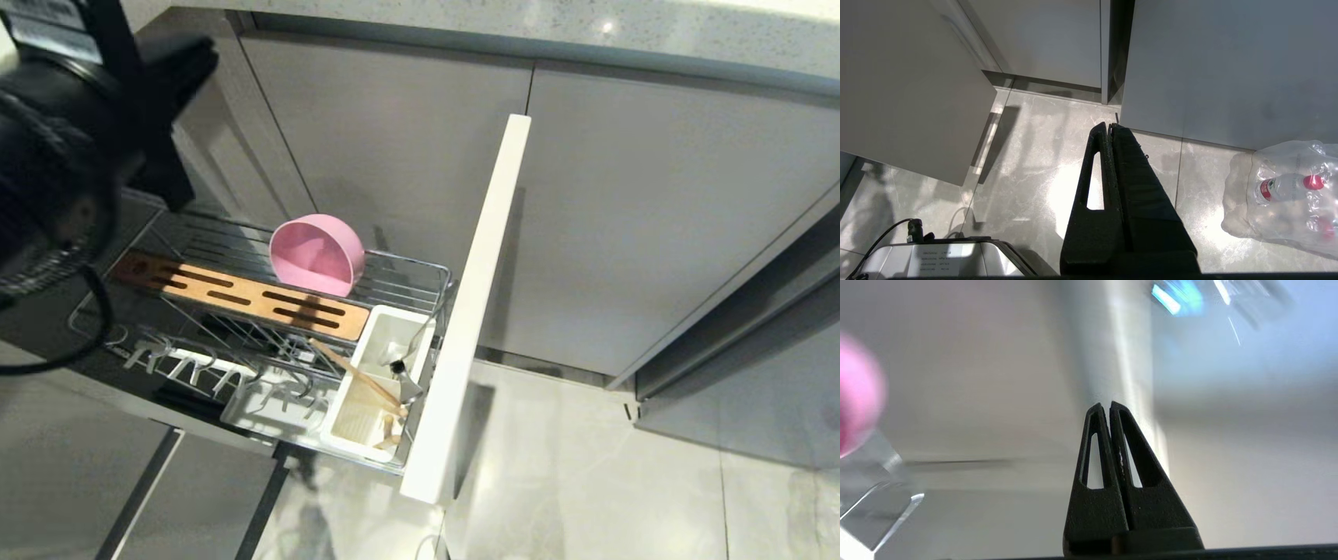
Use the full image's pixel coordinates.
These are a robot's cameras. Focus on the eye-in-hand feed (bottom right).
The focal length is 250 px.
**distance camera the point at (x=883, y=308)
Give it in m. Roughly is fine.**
0.28 m.

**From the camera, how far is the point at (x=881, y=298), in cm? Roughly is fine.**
27 cm.

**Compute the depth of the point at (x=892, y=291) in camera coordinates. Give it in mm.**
269 mm.

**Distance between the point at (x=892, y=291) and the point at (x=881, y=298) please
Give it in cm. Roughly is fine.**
2 cm.

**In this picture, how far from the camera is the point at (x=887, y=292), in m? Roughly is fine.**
0.27 m.

